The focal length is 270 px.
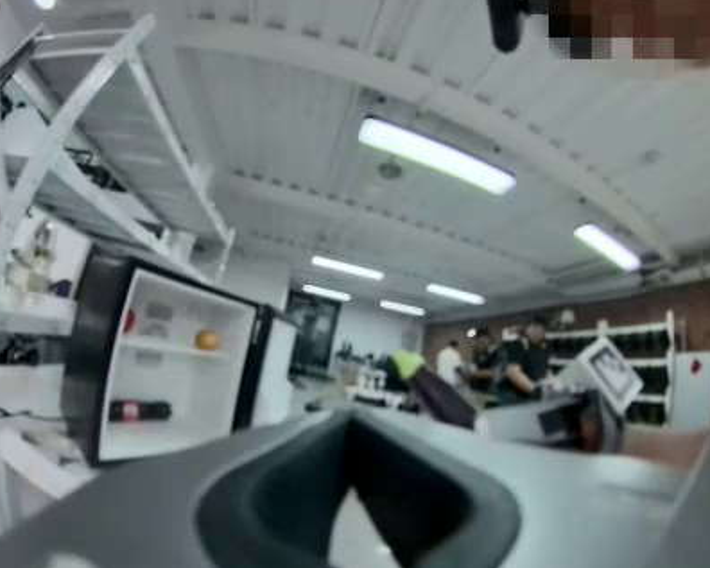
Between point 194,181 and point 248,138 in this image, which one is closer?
point 194,181

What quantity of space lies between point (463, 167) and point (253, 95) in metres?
1.71

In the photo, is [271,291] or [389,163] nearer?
[389,163]

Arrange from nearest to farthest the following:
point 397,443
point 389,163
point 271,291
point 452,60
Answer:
point 397,443, point 452,60, point 389,163, point 271,291

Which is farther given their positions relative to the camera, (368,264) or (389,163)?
(368,264)

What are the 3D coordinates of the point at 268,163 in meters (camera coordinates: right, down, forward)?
(-0.940, -1.307, 2.695)

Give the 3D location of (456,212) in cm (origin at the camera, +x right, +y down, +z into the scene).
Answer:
(118.0, -83.0, 297.8)

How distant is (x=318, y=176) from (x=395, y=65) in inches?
61.58

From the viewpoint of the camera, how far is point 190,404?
77.5cm

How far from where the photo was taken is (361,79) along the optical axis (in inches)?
54.00

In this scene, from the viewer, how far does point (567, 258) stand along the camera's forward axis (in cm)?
340.3

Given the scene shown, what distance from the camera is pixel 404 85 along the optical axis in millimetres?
1424

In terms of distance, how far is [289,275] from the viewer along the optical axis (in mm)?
5068

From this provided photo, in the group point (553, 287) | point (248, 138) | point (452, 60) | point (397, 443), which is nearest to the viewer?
point (397, 443)

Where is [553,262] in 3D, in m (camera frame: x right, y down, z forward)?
(3.036, -0.315, 3.623)

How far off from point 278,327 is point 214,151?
235.1 cm

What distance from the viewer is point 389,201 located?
9.981 ft

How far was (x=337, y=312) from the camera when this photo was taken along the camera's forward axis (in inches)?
194.77

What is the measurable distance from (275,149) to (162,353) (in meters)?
2.33

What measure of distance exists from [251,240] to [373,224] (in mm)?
2395

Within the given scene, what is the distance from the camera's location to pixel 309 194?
10.379ft

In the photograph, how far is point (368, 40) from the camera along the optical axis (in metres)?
1.28

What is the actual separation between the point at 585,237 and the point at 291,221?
11.957ft
